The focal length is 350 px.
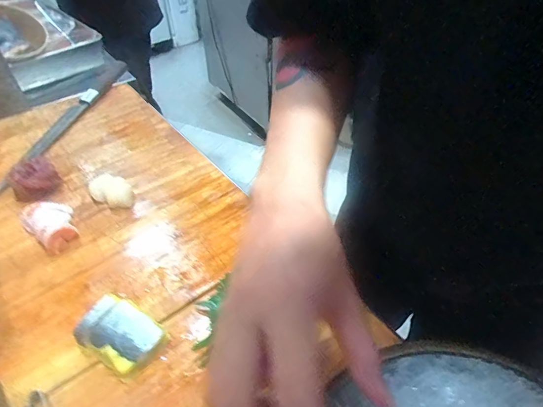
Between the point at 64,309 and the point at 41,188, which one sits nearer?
the point at 64,309

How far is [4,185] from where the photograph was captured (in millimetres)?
454

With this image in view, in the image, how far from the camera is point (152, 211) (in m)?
0.439

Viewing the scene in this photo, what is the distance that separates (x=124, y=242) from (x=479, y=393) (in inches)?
14.21

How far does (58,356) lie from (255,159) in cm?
180.5

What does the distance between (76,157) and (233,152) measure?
1.562 metres

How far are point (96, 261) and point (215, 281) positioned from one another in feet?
0.448

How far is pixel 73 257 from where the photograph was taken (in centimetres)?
38.4

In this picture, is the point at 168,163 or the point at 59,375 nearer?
the point at 59,375

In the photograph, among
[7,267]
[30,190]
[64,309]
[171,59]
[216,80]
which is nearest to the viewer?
[64,309]

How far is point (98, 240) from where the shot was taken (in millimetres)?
401

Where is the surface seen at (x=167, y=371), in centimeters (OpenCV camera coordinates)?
(-9.1, 14.6, 30.1)

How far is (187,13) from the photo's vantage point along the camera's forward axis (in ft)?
8.279

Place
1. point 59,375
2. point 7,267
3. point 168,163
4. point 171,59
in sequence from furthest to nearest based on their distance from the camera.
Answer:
point 171,59, point 168,163, point 7,267, point 59,375

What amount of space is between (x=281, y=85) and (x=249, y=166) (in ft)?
5.826

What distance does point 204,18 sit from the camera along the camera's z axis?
71.58 inches

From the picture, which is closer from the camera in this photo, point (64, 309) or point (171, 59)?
point (64, 309)

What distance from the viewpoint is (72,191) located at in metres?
0.459

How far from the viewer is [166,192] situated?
0.462m

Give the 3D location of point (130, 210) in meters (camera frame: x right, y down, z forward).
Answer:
(-0.178, 0.008, 0.438)

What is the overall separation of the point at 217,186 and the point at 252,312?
31.3 cm

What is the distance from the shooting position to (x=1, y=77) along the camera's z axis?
56.6cm

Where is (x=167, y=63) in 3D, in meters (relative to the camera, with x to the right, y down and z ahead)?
(-0.791, -1.067, 2.642)
